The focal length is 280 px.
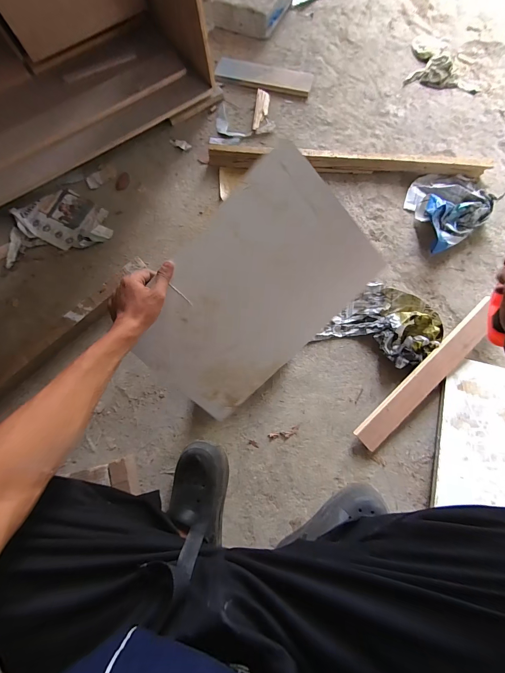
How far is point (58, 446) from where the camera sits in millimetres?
309

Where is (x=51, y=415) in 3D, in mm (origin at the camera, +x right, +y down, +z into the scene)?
(-224, 88, 311)

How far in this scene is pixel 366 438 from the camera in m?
0.632

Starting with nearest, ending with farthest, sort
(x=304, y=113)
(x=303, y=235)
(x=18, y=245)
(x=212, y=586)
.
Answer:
(x=212, y=586) < (x=303, y=235) < (x=18, y=245) < (x=304, y=113)

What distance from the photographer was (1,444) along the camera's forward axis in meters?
0.275

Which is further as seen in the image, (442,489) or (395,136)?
(395,136)

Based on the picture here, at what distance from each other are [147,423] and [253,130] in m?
0.910

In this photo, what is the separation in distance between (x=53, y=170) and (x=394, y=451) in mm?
1212

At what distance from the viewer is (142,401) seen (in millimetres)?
693

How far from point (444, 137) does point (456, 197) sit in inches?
9.57

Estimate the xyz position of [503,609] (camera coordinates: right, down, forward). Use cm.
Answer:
(21.6, 23.5, 24.0)

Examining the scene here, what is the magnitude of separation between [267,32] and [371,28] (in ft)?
1.168

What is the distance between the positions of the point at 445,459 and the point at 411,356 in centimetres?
22.9

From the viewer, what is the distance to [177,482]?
597 mm

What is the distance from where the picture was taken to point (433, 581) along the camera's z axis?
0.277 m

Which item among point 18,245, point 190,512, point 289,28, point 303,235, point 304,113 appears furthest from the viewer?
point 289,28

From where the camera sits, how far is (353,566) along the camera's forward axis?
12.83 inches

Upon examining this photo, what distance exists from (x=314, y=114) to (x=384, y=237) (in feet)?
1.568

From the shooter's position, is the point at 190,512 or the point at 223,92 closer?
the point at 190,512

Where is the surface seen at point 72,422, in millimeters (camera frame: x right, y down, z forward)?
(-211, 102, 327)

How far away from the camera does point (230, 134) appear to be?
86.7 cm

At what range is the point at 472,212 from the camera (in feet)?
2.359

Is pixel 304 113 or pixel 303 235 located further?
pixel 304 113
